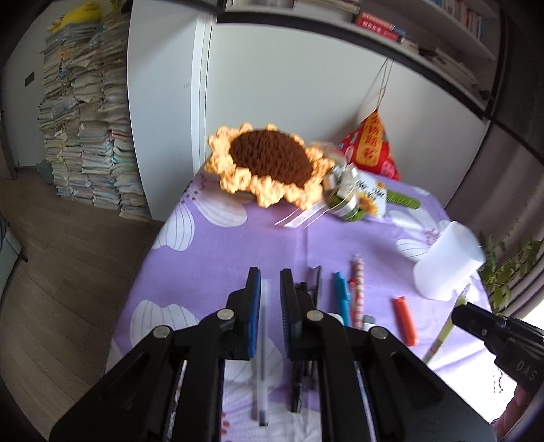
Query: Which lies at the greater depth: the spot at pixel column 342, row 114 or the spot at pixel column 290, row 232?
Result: spot at pixel column 342, row 114
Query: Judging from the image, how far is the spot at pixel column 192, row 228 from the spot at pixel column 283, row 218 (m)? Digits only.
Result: 0.125
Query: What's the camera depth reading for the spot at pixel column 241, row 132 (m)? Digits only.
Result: 0.335
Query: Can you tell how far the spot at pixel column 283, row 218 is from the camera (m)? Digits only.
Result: 0.293
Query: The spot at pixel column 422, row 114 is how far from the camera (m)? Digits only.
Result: 0.485
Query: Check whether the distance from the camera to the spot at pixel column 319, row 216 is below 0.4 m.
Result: Yes.
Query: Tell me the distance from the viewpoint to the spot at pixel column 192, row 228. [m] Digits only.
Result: 0.254
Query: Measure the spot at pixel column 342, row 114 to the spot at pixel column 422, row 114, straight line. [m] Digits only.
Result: 0.292
